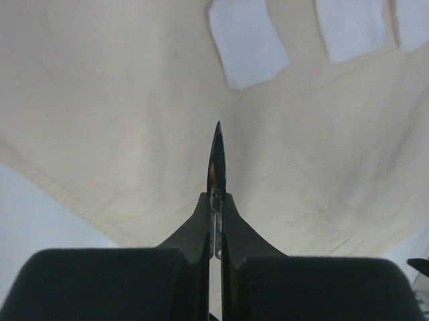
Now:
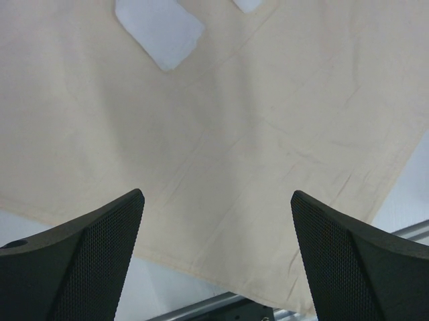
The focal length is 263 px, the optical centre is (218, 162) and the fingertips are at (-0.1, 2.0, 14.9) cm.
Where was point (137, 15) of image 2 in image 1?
[229, 23]
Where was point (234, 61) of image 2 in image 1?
[297, 104]
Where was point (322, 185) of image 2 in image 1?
[321, 239]
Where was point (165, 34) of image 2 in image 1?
[248, 53]
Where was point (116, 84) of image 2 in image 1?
[177, 83]
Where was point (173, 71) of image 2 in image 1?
[239, 92]
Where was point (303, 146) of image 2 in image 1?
[322, 201]
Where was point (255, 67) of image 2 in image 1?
[314, 116]
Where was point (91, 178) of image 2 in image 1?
[115, 165]
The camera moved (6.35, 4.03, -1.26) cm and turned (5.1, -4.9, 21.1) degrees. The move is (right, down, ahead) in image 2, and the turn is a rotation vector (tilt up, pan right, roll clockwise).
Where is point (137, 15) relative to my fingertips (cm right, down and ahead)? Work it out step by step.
Same point in image 1: (229, 23)
Lens distortion: small
Corrected for the turn = (229, 23) rotated by (-5.1, 4.9, -21.1) degrees = (206, 52)
Shift in x = 206 − 137 = 69 px
Pixels from centre = 206 − 218 = -12 px
Depth = (focal length × move right − pixels from centre × move ahead) ÷ shift = (263 × 6.35 − (-12) × (-1.26)) ÷ 69 = (1670.05 − 15.12) ÷ 69 = 1654.93 ÷ 69 = 24.0 cm
Right of the camera ≈ -7.5 cm
Down from the camera ≈ -13.7 cm
Offset = (right, down, depth) − fingertips = (-7.5, -13.7, 24.0) − (-0.1, 2.0, 14.9) = (-7.4, -15.7, 9.1) cm
Between the fingers? no
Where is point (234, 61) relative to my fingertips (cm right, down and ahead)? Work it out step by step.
Same point in image 1: (297, 104)
Lens distortion: small
Corrected for the turn = (297, 104) rotated by (-5.1, 4.9, -21.1) degrees = (297, 98)
Shift in x = 297 − 234 = 63 px
Pixels from centre = 297 − 218 = 79 px
Depth = (focal length × move right − pixels from centre × move ahead) ÷ shift = (263 × 6.35 − 79 × (-1.26)) ÷ 63 = (1670.05 − (-99.54)) ÷ 63 = 1769.59 ÷ 63 = 28.1 cm
Right of the camera ≈ 1.6 cm
Down from the camera ≈ -10.9 cm
Offset = (right, down, depth) − fingertips = (1.6, -10.9, 28.1) − (-0.1, 2.0, 14.9) = (1.7, -12.9, 13.2) cm
Between the fingers? no
